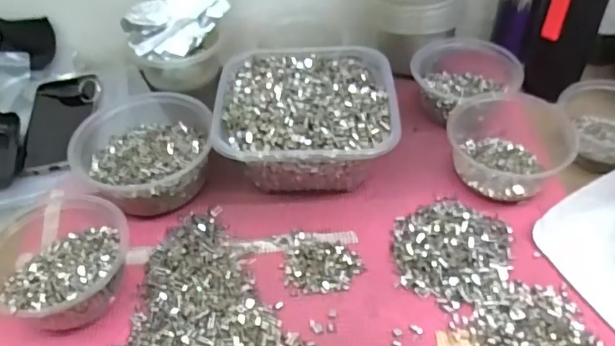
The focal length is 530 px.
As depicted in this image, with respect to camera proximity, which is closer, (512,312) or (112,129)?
(512,312)

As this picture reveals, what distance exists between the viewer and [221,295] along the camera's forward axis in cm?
44.8

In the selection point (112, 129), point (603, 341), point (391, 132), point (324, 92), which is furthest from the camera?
point (112, 129)

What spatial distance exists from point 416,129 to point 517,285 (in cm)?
21.1

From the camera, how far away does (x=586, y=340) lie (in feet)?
1.332

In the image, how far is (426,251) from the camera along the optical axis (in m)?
0.462

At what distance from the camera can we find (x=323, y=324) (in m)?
0.433

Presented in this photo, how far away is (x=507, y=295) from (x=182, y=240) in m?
0.282

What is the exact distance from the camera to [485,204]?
0.513 meters

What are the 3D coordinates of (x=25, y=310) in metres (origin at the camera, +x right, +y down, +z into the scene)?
(-0.207, 0.101, 0.391)

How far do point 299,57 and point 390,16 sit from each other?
0.139 metres

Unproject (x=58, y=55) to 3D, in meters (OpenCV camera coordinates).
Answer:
(-0.326, -0.154, 0.696)

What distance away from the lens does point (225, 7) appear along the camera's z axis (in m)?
0.647

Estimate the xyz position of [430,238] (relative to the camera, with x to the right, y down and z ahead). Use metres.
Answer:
(0.109, 0.057, 0.468)

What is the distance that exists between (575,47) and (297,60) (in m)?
0.308

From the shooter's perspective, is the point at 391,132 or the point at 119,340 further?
the point at 391,132

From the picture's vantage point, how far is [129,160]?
1.705 feet

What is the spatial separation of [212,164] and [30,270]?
0.195 m

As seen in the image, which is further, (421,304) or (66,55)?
(66,55)

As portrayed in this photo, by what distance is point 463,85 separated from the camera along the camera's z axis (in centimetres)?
62.2

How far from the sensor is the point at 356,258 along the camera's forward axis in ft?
1.547

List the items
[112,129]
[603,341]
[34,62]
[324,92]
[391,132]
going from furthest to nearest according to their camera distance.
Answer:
[34,62] → [112,129] → [324,92] → [391,132] → [603,341]

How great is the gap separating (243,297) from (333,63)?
268 mm
